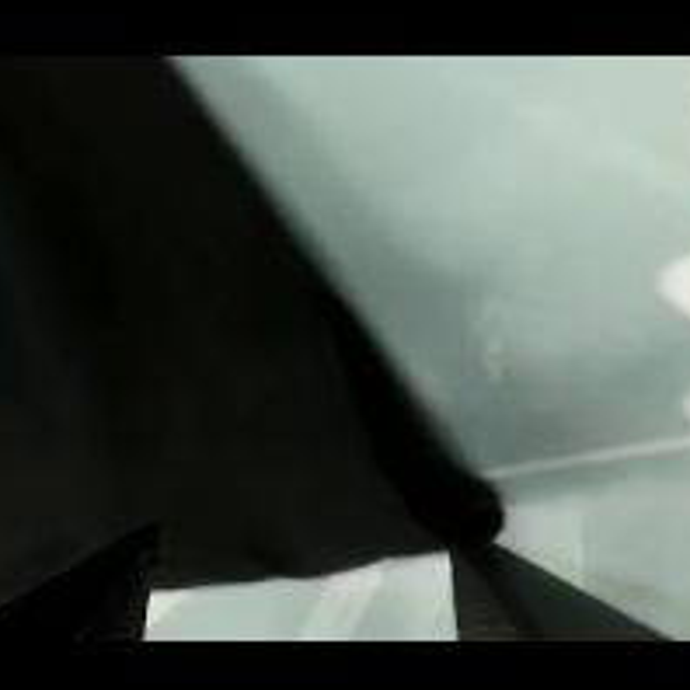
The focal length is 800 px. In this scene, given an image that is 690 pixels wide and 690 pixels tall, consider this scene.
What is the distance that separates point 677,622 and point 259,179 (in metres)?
0.135

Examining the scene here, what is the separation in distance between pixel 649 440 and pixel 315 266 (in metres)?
0.072

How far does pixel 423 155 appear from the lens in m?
0.138

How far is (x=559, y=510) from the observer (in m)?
0.175

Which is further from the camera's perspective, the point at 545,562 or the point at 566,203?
the point at 545,562

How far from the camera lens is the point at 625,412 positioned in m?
0.153

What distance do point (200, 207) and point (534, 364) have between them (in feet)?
0.237

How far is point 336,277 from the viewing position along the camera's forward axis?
0.159m

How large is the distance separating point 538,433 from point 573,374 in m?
0.017

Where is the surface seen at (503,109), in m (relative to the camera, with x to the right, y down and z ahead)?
(0.024, -0.036, 0.128)

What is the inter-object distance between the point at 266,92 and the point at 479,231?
0.044 m

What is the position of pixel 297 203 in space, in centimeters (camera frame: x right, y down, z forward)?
(-0.9, -2.7, 15.2)

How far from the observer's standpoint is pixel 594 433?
0.522 feet

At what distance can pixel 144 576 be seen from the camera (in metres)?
0.176

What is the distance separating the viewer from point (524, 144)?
13.0 centimetres

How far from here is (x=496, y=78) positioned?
0.125 meters

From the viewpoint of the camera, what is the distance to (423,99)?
0.132 m

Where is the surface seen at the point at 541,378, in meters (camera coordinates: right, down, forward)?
(0.038, 0.006, 0.156)

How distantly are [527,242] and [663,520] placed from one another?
69 millimetres
